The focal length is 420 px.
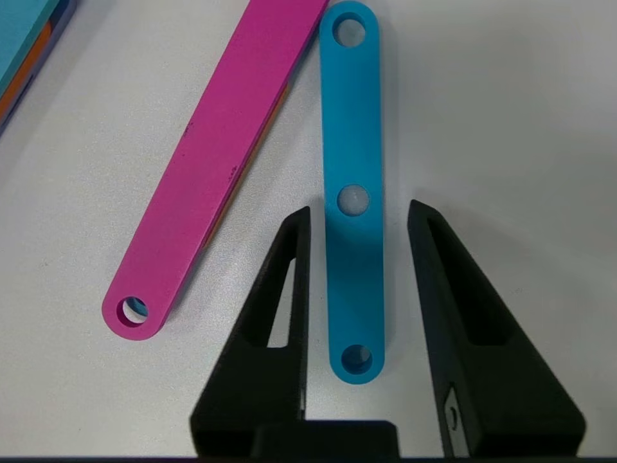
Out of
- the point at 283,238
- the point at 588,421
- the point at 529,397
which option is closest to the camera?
the point at 529,397

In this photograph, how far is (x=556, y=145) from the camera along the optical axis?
133 mm

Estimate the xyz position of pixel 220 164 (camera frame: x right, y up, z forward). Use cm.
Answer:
(-2.6, 2.0, 12.5)

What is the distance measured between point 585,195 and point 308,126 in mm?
94

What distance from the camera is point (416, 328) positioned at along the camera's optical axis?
0.452 feet

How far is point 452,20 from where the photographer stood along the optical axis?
131 mm

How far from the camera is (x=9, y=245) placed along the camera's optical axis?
14.2cm

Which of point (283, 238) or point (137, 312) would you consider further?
point (137, 312)

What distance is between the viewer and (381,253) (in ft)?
0.422

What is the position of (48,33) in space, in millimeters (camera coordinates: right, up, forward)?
(-80, 61, 133)

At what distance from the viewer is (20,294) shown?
0.143 meters

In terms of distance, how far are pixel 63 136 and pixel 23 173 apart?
19 mm

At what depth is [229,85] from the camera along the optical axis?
0.122m

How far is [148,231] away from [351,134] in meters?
0.067

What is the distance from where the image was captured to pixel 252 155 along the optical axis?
136mm

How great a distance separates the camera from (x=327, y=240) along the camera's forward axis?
0.129 metres

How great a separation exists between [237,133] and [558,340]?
124 millimetres

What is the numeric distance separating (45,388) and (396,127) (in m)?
0.147

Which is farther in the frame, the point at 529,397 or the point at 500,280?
the point at 500,280

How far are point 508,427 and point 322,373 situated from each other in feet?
0.261

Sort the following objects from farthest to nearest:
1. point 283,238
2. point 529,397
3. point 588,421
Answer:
point 588,421
point 283,238
point 529,397

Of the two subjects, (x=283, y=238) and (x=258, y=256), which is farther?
(x=258, y=256)

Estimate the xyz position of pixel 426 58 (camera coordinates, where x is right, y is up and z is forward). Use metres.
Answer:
(0.038, 0.055, 0.132)
